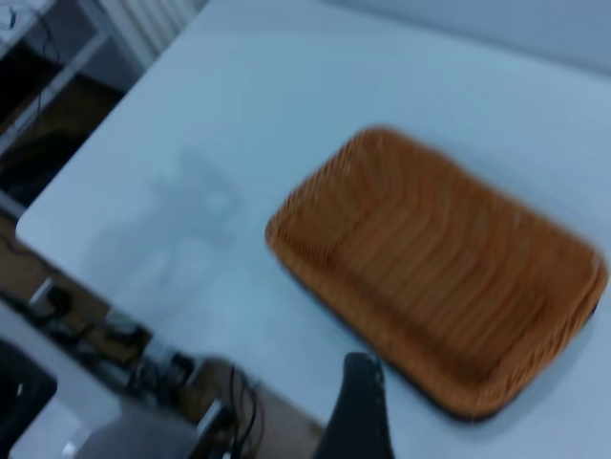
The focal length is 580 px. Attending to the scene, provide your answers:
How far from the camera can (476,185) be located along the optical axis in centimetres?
57.8

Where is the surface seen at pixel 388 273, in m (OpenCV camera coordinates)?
(0.100, 0.045, 0.663)

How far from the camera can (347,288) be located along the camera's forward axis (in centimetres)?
66.9

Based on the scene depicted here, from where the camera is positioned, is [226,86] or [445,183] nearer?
[445,183]

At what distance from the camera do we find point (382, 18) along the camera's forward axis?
900 mm

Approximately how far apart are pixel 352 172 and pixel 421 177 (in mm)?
80

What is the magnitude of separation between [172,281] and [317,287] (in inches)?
11.20

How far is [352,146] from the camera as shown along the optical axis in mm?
651

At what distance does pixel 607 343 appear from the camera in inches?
23.68

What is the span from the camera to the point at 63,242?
88.5 cm

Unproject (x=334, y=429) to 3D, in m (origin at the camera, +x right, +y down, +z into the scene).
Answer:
(0.005, 0.031, 0.094)

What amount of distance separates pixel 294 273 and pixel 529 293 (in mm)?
244

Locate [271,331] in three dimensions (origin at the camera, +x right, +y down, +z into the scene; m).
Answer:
(-0.036, 0.120, 0.718)

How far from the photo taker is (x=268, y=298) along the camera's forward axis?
0.74 metres

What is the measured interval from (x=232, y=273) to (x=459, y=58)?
1.435 feet

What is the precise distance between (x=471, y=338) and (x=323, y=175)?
234 millimetres

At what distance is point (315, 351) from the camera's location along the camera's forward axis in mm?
690

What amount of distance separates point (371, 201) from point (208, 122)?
337 mm

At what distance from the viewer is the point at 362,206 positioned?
0.70 m

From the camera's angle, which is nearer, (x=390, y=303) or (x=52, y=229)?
(x=390, y=303)
